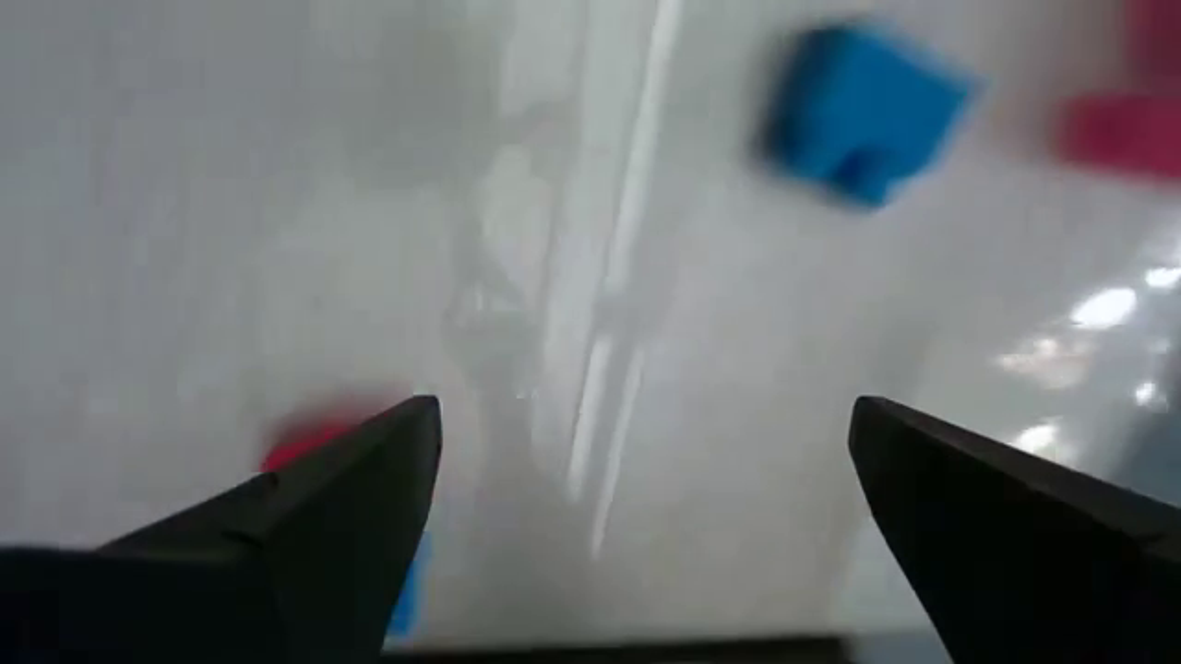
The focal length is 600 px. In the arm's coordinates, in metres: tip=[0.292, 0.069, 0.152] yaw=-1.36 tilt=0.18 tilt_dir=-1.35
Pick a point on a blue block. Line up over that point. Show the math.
Blue block: pixel (871, 100)
Going straight down, the gripper lands at: (545, 249)
Offset right in the picture ≈ 0.123 m
Offset up in the picture ≈ 0.060 m
Picture right, in the arm's axes = (cos(yaw), sin(yaw)) = (cos(-1.36), sin(-1.36)) = (0.209, -0.978)
Picture up, in the arm's axes = (-sin(yaw), cos(yaw)) = (0.978, 0.209)
Move = offset right × picture right + offset up × picture up = 0.123 × (0.209, -0.978) + 0.060 × (0.978, 0.209) = (0.084, -0.108) m
New position = tip + move = (0.292, 0.069) + (0.084, -0.108) = (0.376, -0.039) m
Length of the move = √(0.084² + (-0.108)²) = 0.137 m
Lined up before moving (within 0.02 m)? 0.137 ≥ 0.02, so no
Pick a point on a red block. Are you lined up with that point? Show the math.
Red block: pixel (1121, 128)
Going straight down, the gripper lands at: (545, 249)
Offset right in the picture ≈ 0.252 m
Offset up in the picture ≈ 0.048 m
Picture right, in the arm's axes = (cos(yaw), sin(yaw)) = (cos(-1.36), sin(-1.36)) = (0.209, -0.978)
Picture up, in the arm's axes = (-sin(yaw), cos(yaw)) = (0.978, 0.209)
Move = offset right × picture right + offset up × picture up = 0.252 × (0.209, -0.978) + 0.048 × (0.978, 0.209) = (0.100, -0.236) m
New position = tip + move = (0.292, 0.069) + (0.100, -0.236) = (0.392, -0.167) m
Length of the move = √(0.100² + (-0.236)²) = 0.256 m
Lined up (within 0.02 m)? 0.256 ≥ 0.02, so no
